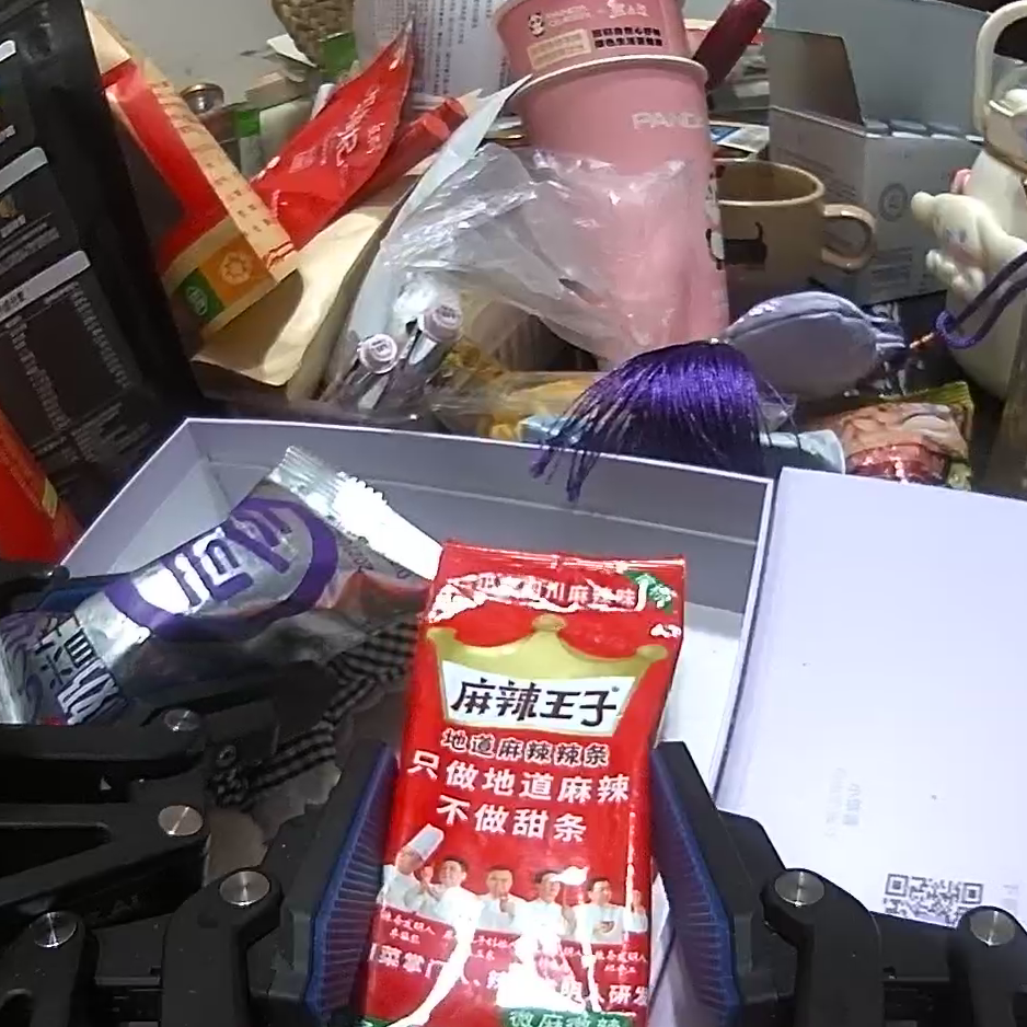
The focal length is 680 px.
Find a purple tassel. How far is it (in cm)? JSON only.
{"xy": [688, 402], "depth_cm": 17.8}
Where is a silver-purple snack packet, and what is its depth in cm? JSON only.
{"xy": [311, 565], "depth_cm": 13.9}
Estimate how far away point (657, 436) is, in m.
0.181
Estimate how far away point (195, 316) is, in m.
0.229
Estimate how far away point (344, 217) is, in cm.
27.0
